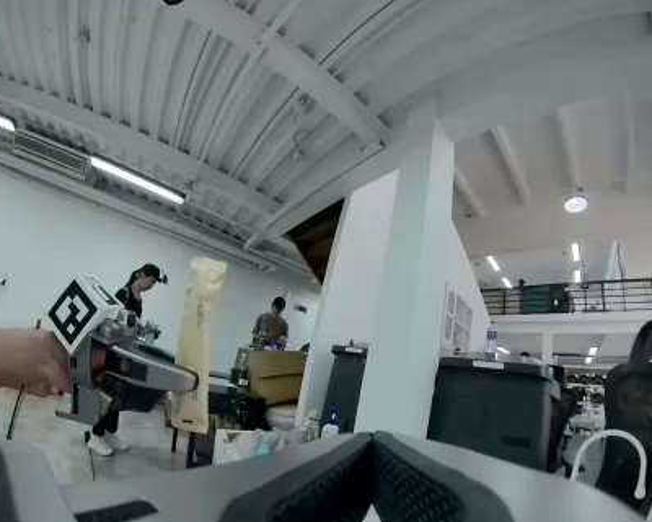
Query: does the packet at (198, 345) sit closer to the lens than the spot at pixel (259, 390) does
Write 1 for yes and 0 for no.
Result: 1
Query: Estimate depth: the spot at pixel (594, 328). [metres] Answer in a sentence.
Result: In this image, the depth of the spot at pixel (594, 328) is roughly 3.171 m.
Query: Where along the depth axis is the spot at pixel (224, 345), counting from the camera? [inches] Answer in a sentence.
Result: From where the picture was taken, the spot at pixel (224, 345) is about 149.3 in away.
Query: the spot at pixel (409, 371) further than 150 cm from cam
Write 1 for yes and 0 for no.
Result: 0
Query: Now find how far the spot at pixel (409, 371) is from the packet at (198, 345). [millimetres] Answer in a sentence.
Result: The straight-line distance between the packet at (198, 345) and the spot at pixel (409, 371) is 780 mm.
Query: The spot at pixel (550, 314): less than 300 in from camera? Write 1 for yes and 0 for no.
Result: 1
